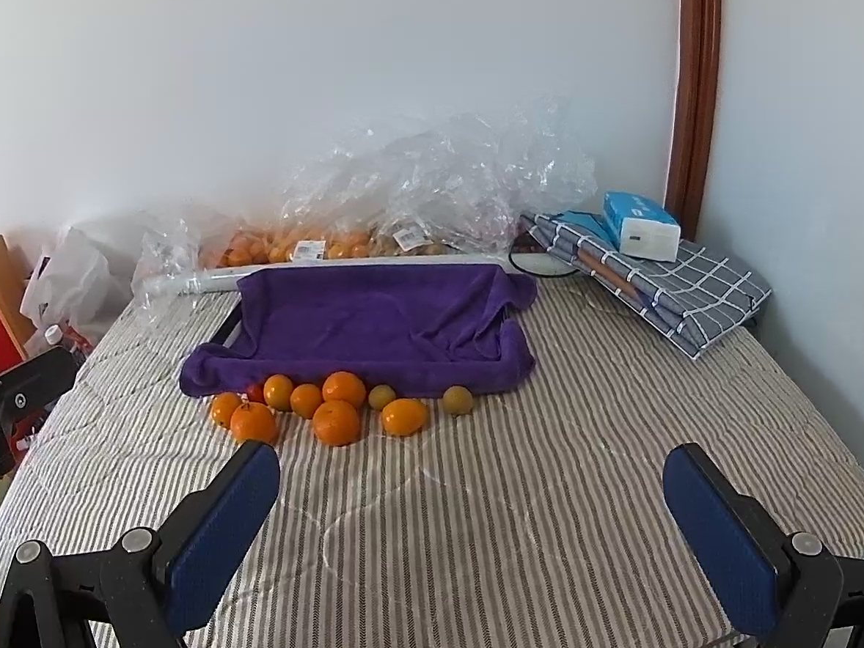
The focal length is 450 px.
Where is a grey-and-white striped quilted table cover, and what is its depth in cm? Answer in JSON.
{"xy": [501, 558], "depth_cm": 28.7}
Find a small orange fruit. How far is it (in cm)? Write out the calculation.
Position in the image: (403, 416)
Edges: (381, 417), (428, 417)
Size in the image = 428 - 381 = 47 px
Real size ≈ 4.1 cm
Depth = focal length · real size / size in the image = 450 · 4.1 / 47 = 39.3 cm
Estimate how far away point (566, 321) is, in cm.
53.4
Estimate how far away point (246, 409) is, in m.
0.362
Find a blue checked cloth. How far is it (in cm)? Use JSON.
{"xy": [697, 297], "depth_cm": 52.9}
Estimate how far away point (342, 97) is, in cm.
62.3
